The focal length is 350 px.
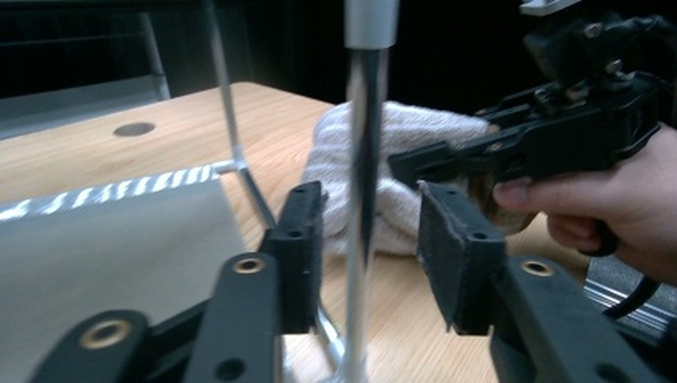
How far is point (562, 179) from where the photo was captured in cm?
19.1

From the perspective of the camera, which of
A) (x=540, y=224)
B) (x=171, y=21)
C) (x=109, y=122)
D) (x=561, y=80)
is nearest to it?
(x=561, y=80)

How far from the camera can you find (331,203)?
22.1 cm

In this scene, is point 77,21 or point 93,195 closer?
point 93,195

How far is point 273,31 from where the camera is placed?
1381 mm

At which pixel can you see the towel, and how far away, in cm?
[422,126], 21.5 cm

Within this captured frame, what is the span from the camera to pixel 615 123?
16.9 centimetres

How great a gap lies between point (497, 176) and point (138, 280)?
242 millimetres

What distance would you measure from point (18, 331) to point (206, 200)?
0.507 ft

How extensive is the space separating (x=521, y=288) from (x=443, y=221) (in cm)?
2.7

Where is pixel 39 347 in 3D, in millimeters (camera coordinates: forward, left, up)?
(194, 169, -87)

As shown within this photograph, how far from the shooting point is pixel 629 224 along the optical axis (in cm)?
19.0

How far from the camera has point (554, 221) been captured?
0.225 m

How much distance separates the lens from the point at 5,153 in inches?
15.49

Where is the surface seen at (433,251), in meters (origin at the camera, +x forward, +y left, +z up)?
(0.093, -0.025, -0.016)

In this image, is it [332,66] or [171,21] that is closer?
[332,66]

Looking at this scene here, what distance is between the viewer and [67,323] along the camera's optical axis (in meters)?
0.208

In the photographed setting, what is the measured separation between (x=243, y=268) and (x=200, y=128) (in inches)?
17.40
